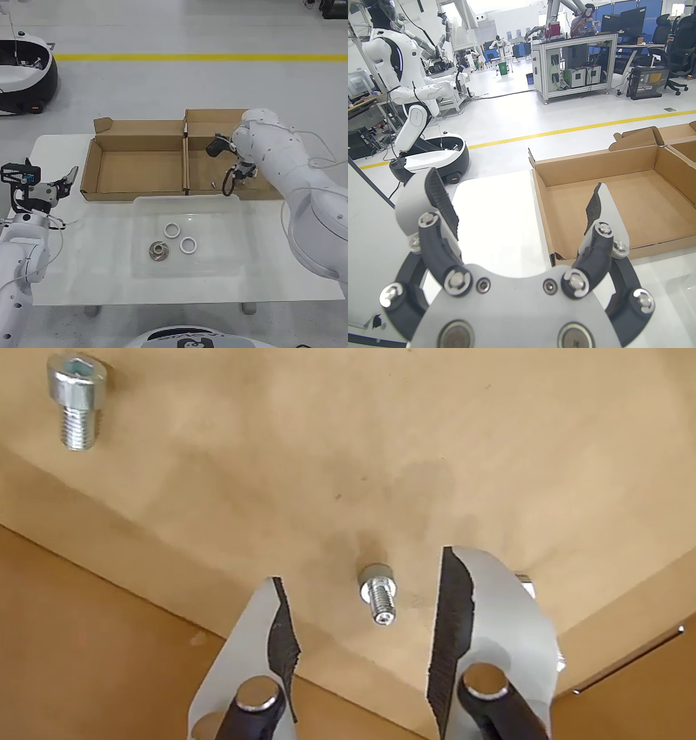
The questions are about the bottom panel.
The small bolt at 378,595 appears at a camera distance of 14.6 centimeters.
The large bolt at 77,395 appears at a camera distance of 9.7 centimeters.
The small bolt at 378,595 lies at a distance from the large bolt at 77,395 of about 9.3 centimeters.
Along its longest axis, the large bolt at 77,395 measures 2.3 centimeters.
